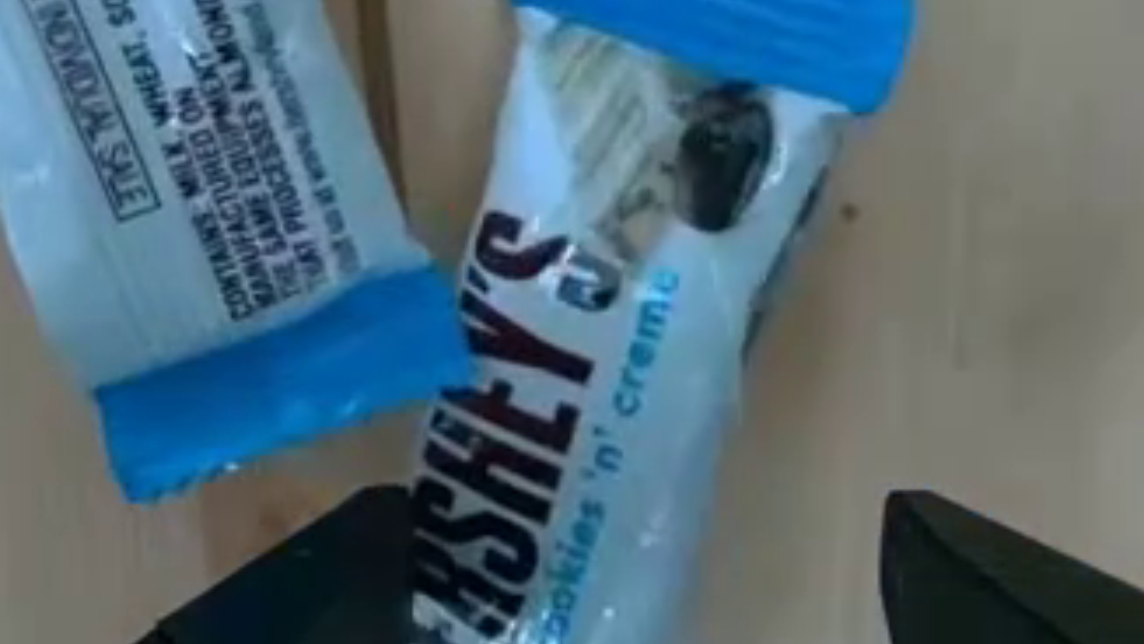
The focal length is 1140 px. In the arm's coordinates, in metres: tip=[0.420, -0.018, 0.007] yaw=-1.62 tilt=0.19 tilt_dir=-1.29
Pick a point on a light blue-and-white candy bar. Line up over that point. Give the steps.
Light blue-and-white candy bar: at (610, 404)
Going straight down, the gripper lands at: (653, 537)
Gap right in the image ≈ -0.006 m
Gap up in the image ≈ 0.016 m
Image right, in the arm's axes = (cos(yaw), sin(yaw)) = (cos(-1.62), sin(-1.62)) = (-0.049, -0.999)
Image up, in the arm's axes = (-sin(yaw), cos(yaw)) = (0.999, -0.049)
Move = gap right × image right + gap up × image up = -0.006 × (-0.049, -0.999) + 0.016 × (0.999, -0.049) = (0.016, 0.005) m
Goal = tip + move = (0.420, -0.018) + (0.016, 0.005) = (0.436, -0.013) m
Distance to move = √(0.016² + 0.005²) = 0.017 m
Lined up to begin with (within 0.02 m)? 0.017 < 0.02, so yes
